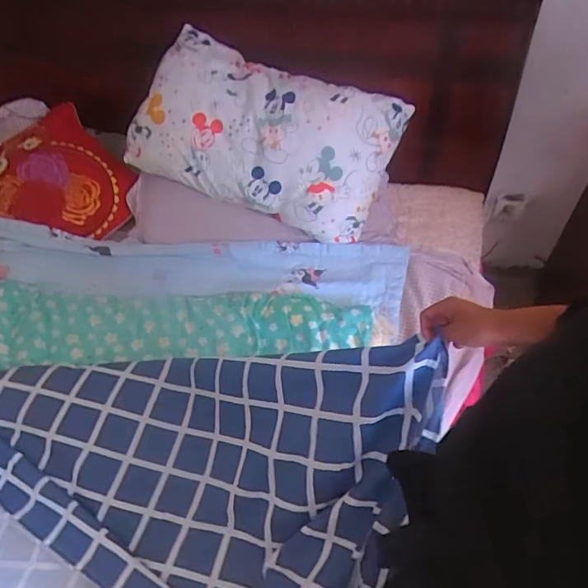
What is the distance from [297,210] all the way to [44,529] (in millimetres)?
827

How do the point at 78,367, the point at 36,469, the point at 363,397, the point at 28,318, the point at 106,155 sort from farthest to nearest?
the point at 106,155, the point at 28,318, the point at 78,367, the point at 36,469, the point at 363,397

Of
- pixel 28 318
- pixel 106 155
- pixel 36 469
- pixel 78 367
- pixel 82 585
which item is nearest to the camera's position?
pixel 82 585

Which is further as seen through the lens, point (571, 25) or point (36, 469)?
point (571, 25)

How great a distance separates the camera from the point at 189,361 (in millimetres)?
965

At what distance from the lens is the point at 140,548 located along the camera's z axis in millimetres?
794

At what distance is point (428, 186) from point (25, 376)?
3.581 feet

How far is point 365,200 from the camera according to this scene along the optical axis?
3.874 ft

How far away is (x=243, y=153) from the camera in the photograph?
44.01 inches

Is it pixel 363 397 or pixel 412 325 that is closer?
pixel 363 397

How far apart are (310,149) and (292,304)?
1.192ft

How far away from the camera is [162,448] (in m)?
0.902

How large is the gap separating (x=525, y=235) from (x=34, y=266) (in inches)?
57.27

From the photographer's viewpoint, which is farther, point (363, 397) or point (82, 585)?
point (82, 585)

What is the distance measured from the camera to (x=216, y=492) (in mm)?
837

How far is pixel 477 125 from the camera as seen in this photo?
1134 millimetres

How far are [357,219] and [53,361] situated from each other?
77.2cm

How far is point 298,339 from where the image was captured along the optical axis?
1.014m

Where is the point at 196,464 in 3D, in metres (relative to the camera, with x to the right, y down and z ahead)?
(-0.180, 0.315, 0.875)

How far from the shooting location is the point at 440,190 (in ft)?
4.298

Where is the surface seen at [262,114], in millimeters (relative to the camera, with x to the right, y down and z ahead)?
(-73, -414, 1096)

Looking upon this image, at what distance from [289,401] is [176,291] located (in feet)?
1.783

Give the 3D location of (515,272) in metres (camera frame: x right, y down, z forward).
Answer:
(0.772, -0.076, 1.652)
